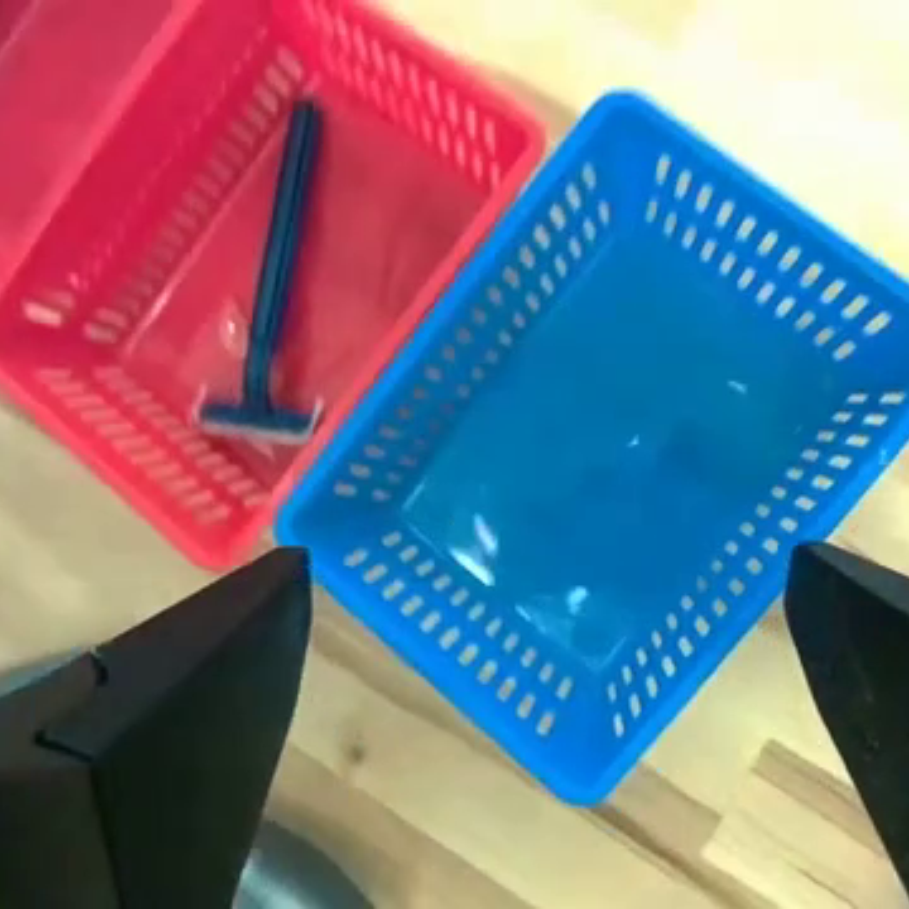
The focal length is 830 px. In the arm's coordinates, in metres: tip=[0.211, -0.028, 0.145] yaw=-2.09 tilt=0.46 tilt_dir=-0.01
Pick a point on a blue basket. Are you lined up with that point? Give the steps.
Blue basket: at (622, 478)
Where the gripper would land: (644, 532)
Offset right in the picture ≈ -0.007 m
Offset up in the picture ≈ 0.017 m
Picture right, in the arm's axes = (cos(yaw), sin(yaw)) = (cos(-2.09), sin(-2.09)) = (-0.496, -0.868)
Picture up, in the arm's axes = (-sin(yaw), cos(yaw)) = (0.868, -0.496)
Move = offset right · picture right + offset up · picture up = -0.007 · (-0.496, -0.868) + 0.017 · (0.868, -0.496) = (0.018, -0.002) m
Goal = tip + move = (0.211, -0.028) + (0.018, -0.002) = (0.229, -0.030) m
Distance to move = √(0.018² + (-0.002)²) = 0.018 m
Lined up (within 0.02 m)? 0.018 < 0.02, so yes
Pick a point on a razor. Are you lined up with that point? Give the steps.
Razor: at (273, 266)
Where the gripper would land: (644, 532)
Offset right in the picture ≈ -0.117 m
Offset up in the picture ≈ 0.086 m
Picture right, in the arm's axes = (cos(yaw), sin(yaw)) = (cos(-2.09), sin(-2.09)) = (-0.496, -0.868)
Picture up, in the arm's axes = (-sin(yaw), cos(yaw)) = (0.868, -0.496)
Move = offset right · picture right + offset up · picture up = -0.117 · (-0.496, -0.868) + 0.086 · (0.868, -0.496) = (0.133, 0.059) m
Goal = tip + move = (0.211, -0.028) + (0.133, 0.059) = (0.344, 0.031) m
Distance to move = √(0.133² + 0.059²) = 0.145 m
Lined up (within 0.02 m)? 0.145 ≥ 0.02, so no
